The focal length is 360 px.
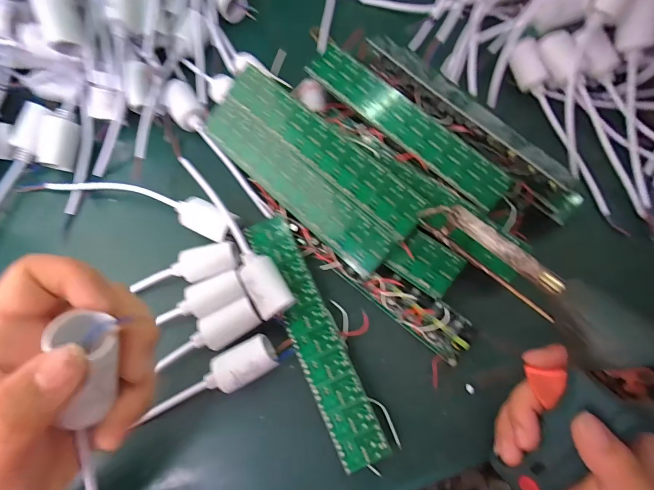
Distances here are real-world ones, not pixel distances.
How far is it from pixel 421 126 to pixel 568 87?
0.473 feet

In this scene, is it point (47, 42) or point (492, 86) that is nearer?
point (47, 42)

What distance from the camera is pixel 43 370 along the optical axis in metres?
0.12

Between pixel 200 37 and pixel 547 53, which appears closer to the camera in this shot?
pixel 547 53

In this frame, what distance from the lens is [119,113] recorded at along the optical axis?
0.33 metres

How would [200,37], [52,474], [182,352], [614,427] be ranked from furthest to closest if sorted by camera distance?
[200,37] > [182,352] > [614,427] > [52,474]

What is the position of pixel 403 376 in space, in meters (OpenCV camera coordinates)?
(0.061, 0.104, 0.286)

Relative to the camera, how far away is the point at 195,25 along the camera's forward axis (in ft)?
1.21

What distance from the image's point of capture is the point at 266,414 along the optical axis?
287 millimetres

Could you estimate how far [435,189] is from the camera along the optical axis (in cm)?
28.9

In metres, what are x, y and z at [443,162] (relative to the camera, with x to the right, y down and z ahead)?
(0.097, -0.068, 0.299)

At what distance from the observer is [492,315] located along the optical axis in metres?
0.30

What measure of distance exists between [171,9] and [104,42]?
8.9cm

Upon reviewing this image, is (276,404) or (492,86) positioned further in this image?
(492,86)

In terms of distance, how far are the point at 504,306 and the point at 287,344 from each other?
180 mm

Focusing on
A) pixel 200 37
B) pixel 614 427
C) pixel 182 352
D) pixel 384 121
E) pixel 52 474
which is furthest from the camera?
pixel 200 37

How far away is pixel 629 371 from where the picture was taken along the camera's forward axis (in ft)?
0.62

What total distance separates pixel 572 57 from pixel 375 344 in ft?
1.00

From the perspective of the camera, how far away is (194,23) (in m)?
0.37

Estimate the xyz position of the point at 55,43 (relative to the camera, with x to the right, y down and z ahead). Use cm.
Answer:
(-21.9, -16.3, 29.1)

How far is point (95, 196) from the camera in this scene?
1.102 feet

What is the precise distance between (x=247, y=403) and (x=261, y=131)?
22.5 centimetres

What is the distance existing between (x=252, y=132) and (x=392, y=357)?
0.735 ft
